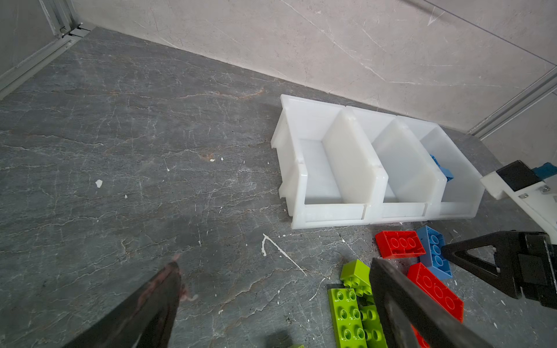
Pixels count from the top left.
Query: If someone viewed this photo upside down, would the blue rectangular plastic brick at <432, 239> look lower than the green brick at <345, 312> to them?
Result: Yes
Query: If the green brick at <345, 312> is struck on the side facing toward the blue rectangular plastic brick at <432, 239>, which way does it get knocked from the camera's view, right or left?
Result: Left
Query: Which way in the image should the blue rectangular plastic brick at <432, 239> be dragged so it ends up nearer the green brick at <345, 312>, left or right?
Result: Left
